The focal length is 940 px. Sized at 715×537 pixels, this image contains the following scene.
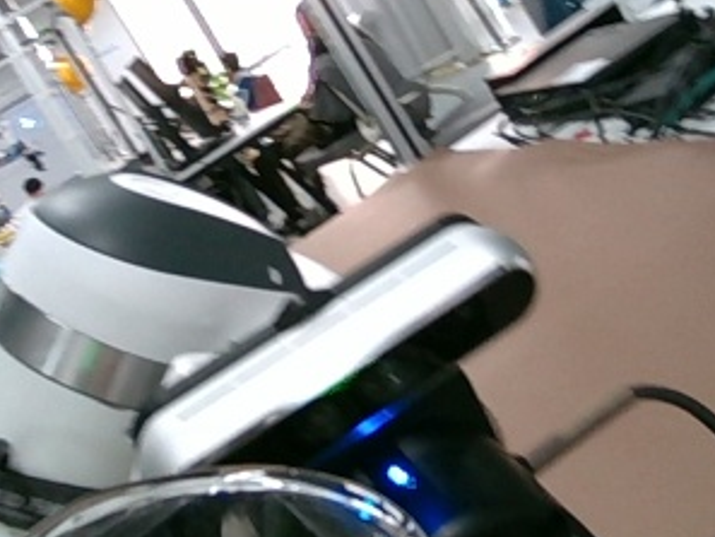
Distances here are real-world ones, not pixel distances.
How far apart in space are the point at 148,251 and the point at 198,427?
0.099m

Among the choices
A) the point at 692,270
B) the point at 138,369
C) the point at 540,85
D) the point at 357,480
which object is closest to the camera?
the point at 357,480

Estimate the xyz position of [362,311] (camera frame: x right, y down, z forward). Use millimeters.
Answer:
(1, 10, 238)

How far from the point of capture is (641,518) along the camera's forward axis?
0.461 m

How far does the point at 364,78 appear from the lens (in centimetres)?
138.0

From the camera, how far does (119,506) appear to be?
13.7cm

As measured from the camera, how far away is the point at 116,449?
1.028 ft

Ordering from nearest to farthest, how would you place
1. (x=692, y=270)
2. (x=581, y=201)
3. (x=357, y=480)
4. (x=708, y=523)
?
(x=357, y=480) < (x=708, y=523) < (x=692, y=270) < (x=581, y=201)

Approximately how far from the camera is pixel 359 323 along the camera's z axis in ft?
0.761

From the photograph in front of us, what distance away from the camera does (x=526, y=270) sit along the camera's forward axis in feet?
0.823

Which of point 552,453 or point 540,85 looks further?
point 540,85

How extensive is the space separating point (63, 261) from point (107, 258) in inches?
0.60

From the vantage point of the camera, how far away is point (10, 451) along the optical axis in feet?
1.051

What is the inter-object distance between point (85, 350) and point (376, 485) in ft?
0.392

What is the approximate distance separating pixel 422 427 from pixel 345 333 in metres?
0.030

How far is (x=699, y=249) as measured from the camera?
67.1 centimetres

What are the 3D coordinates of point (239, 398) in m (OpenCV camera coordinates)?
(-0.028, 0.030, 0.221)

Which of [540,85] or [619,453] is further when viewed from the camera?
[540,85]

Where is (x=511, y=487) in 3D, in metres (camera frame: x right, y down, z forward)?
(0.036, 0.051, 0.230)

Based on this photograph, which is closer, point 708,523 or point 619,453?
point 708,523

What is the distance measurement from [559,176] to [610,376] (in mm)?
431

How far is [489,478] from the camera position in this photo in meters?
0.230

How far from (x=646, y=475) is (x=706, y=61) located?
61.8 centimetres
